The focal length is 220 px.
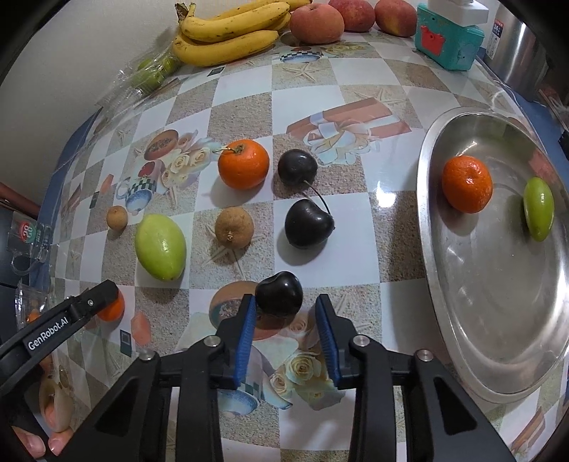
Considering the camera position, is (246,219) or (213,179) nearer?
(246,219)

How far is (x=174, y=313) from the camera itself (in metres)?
0.145

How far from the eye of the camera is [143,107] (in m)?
0.233

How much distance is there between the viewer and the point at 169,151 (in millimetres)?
189

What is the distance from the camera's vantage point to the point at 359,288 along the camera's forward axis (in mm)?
124

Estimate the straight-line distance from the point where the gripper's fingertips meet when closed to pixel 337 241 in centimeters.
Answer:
5.1

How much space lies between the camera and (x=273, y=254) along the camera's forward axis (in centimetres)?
14.1

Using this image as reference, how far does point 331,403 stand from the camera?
10.8 centimetres

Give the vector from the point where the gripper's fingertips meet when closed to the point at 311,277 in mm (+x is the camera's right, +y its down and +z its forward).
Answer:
(16, -17, 3)

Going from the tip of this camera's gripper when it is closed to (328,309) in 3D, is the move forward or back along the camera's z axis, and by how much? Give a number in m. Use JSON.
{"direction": "back", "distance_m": 0.027}

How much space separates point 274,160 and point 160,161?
0.414 ft

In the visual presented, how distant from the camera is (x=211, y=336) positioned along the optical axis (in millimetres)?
78

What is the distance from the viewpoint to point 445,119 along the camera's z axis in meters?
0.103

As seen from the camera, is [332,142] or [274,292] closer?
[274,292]

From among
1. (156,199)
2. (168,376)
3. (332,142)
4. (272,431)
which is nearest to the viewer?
(168,376)

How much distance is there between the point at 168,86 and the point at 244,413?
408mm

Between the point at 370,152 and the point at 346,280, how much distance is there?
0.095 metres

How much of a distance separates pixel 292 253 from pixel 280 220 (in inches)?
0.93

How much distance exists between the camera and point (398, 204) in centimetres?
13.0

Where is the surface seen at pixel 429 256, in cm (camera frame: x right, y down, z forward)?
(7.1, 0.6, 9.0)

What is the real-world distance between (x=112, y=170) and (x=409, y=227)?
33.4 centimetres

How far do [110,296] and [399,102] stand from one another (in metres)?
0.302

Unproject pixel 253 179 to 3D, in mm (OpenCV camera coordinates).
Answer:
(-20, -43, 138)

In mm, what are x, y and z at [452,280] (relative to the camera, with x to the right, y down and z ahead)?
(110, 23, 110)

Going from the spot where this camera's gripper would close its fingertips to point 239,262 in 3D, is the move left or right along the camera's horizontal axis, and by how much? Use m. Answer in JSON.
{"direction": "left", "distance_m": 0.031}

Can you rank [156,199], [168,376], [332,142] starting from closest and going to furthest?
[168,376]
[332,142]
[156,199]
